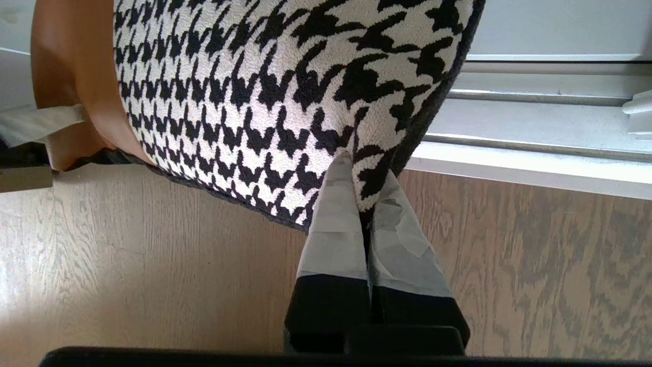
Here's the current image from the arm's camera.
How far back from point (179, 27) is point (78, 33) along the optical axis? Answer in a sentence. -> My estimate is 3.0 in.
Quick one: depth of point (274, 97)? Tell me briefly. -> 5.6 in from the camera.
What's the camera's distance to point (122, 236)? Answer in a sentence. -> That's 23.2 in.
how far behind point (264, 134), depth-wise, is point (619, 156)? Tell me briefly. -> Approximately 4.0 in.
How far does the camera sit from point (509, 123)? Tell me briefly. -> Roughly 11.3 in from the viewpoint.
Calculate the distance from point (619, 156) to point (78, 33). Tell me briefly. -> About 17.5 in.
